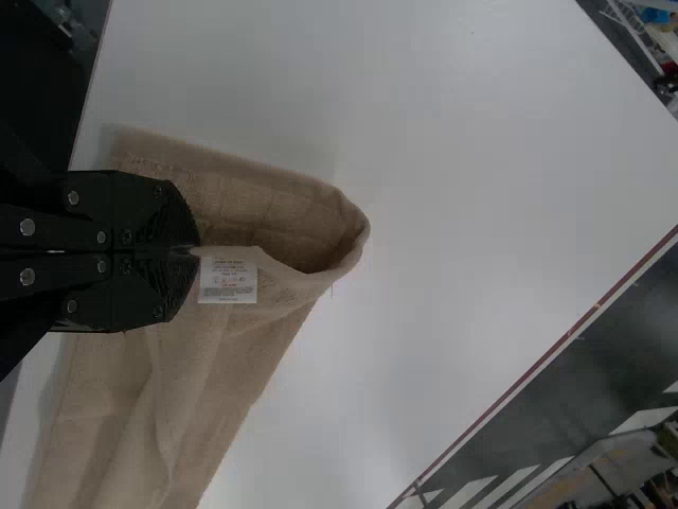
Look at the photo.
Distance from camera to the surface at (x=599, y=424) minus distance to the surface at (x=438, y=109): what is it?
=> Just about 187.1 inches.
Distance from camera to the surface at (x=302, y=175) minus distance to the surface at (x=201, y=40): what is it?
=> Just about 2.6 inches.
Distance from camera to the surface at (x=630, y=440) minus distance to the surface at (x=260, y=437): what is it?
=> Just about 228.5 inches.
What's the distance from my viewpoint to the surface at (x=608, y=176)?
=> Somewhere near 15.0 inches.
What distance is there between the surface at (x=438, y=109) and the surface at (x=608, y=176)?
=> About 8.7 inches, straight-line.
